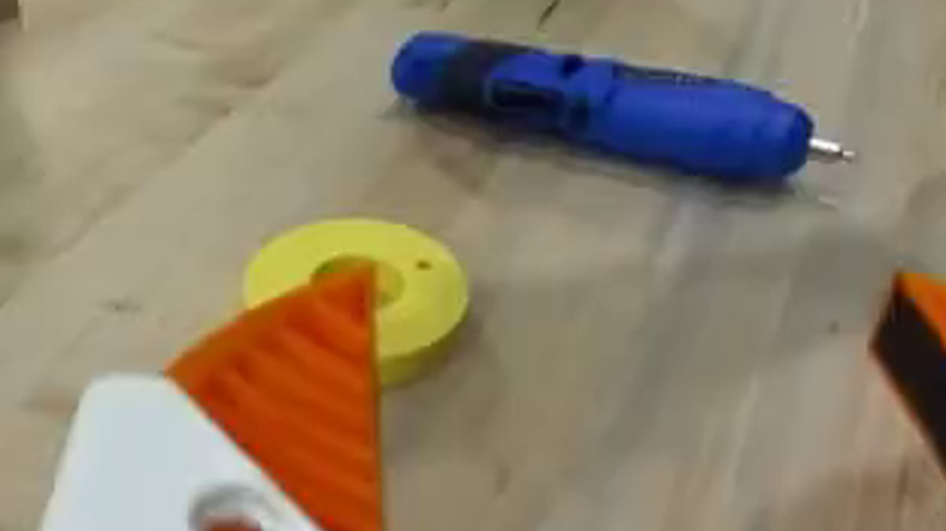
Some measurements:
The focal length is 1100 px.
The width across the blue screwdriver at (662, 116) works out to 4.2 centimetres.
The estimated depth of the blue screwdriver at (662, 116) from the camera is 51.6 centimetres.
